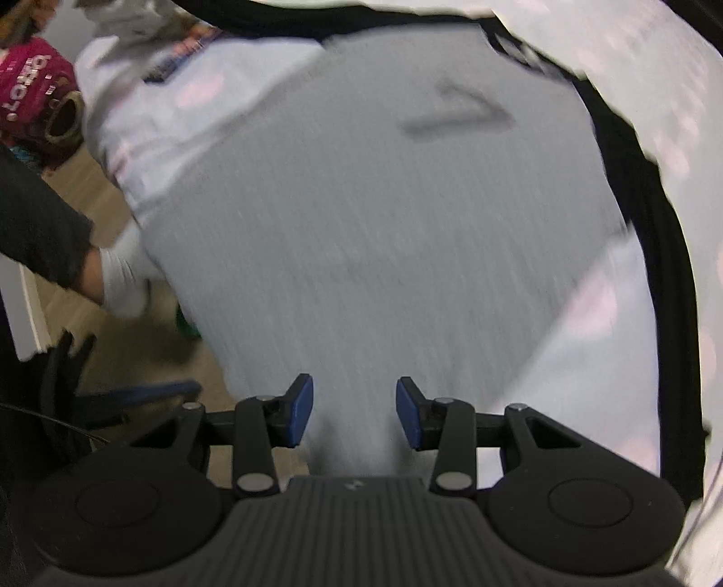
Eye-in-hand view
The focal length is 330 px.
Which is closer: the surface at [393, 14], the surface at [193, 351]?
surface at [393, 14]
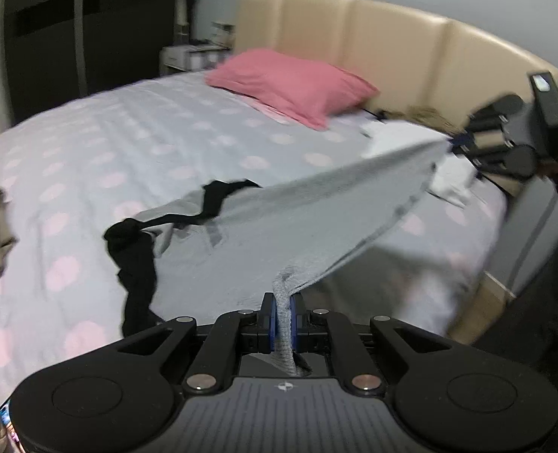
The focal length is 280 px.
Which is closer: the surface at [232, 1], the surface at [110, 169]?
surface at [110, 169]
